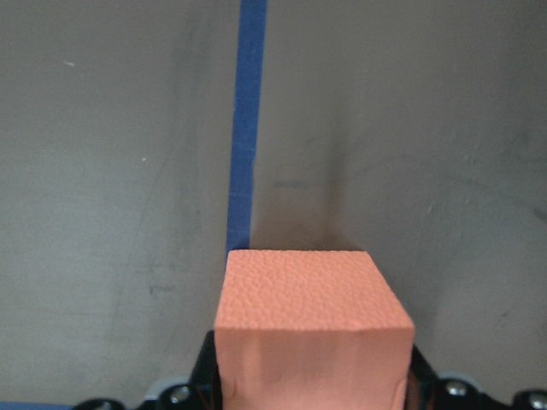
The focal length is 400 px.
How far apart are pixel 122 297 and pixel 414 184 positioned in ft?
0.449

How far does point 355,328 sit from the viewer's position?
117mm

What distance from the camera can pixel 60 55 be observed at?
5.97 inches

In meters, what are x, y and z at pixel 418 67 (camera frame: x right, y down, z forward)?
(0.056, -0.055, 0.155)

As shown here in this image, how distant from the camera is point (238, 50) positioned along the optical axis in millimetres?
153

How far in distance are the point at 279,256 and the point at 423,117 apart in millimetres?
81

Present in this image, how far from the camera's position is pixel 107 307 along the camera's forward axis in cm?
17.8

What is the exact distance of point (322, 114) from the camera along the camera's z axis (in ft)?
0.522

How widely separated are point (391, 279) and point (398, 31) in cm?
10.4

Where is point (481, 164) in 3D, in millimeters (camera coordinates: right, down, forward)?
(87, -18, 165)

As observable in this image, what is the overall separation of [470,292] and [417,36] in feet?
0.373

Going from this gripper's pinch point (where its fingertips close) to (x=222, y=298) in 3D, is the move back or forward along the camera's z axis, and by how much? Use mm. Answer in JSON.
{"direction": "back", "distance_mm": 30}

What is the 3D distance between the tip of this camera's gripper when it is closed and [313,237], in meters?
0.046

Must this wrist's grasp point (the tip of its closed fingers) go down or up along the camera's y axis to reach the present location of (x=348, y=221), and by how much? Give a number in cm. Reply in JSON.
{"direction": "up", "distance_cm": 5.1}

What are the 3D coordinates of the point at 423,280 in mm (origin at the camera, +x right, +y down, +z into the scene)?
(67, 33, 178)

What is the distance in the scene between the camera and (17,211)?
16.7cm

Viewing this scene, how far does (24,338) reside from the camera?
7.13 inches

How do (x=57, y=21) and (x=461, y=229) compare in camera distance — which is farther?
(x=461, y=229)

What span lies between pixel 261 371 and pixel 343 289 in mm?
39

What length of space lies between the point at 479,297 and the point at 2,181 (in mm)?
213

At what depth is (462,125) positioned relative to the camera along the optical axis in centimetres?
16.1

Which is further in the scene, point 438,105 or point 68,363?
point 68,363

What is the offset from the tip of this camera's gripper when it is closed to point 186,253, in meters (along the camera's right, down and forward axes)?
(-0.050, -0.037, 0.012)

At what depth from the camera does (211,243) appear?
0.564ft

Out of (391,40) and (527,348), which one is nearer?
(391,40)
